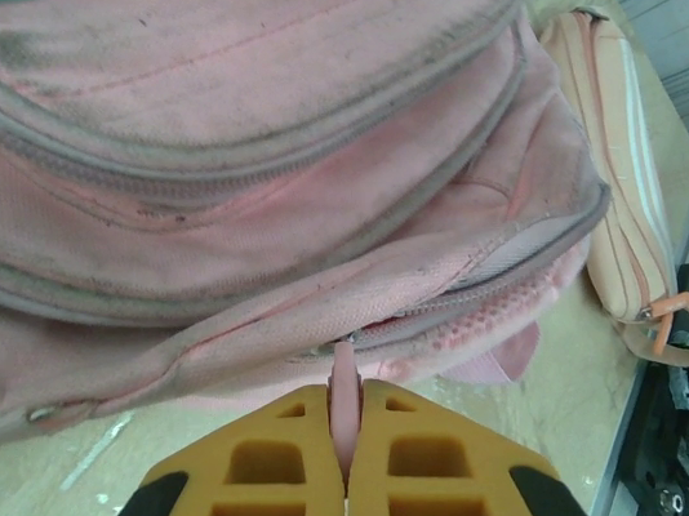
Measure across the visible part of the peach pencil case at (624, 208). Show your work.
Actual size ≈ 23.8 cm
Endpoints: (563, 15), (675, 365)
Size in pixels = √((675 − 563)² + (365 − 15)²) = 367 px
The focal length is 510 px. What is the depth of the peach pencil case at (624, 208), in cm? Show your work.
Depth = focal length × actual size / size in pixels = 510 × 23.8 / 367 = 33.1 cm
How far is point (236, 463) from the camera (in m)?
0.068
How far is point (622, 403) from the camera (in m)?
0.306
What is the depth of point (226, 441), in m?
0.071
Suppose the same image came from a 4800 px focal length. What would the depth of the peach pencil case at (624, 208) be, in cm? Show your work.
Depth = focal length × actual size / size in pixels = 4800 × 23.8 / 367 = 311.3 cm
